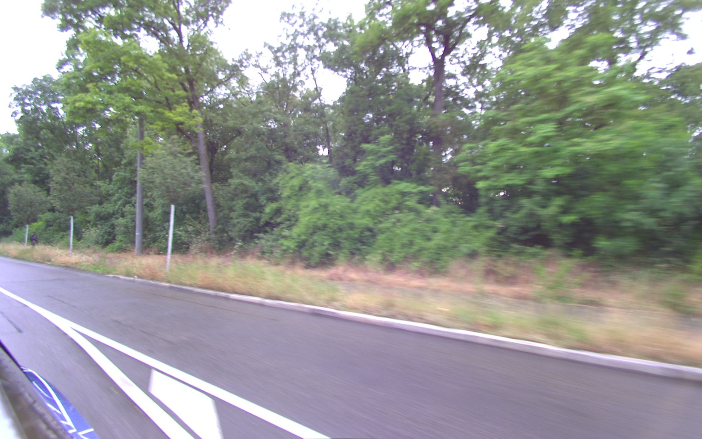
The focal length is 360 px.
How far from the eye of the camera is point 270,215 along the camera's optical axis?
17727 mm

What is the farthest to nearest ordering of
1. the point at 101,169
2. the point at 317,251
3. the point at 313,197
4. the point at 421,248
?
1. the point at 101,169
2. the point at 313,197
3. the point at 317,251
4. the point at 421,248

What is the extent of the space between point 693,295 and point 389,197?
1028 centimetres

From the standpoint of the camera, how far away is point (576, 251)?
34.0ft

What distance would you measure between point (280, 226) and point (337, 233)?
416 centimetres

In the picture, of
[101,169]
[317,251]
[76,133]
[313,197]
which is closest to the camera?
[317,251]

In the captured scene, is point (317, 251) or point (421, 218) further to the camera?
point (317, 251)

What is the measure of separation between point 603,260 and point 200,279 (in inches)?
420

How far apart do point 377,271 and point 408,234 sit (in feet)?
5.58

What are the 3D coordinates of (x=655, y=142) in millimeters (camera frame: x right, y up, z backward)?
(7249, 1732, -8534)

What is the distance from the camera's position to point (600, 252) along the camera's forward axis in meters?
9.75

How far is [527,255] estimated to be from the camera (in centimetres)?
1083

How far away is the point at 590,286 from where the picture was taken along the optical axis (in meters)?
9.35

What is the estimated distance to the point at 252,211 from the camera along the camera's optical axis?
2063 cm

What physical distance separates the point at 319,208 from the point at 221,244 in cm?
1026

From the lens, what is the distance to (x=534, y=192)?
11.1m

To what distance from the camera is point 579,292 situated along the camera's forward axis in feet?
28.4

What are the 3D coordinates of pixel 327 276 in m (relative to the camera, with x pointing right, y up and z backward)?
(-0.63, -1.99, -12.94)

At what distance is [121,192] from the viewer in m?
32.8

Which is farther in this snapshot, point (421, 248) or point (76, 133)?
point (76, 133)

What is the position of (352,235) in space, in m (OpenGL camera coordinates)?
(0.27, -0.69, -14.60)

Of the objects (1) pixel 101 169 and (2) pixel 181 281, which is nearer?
(2) pixel 181 281

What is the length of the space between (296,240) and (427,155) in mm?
9548
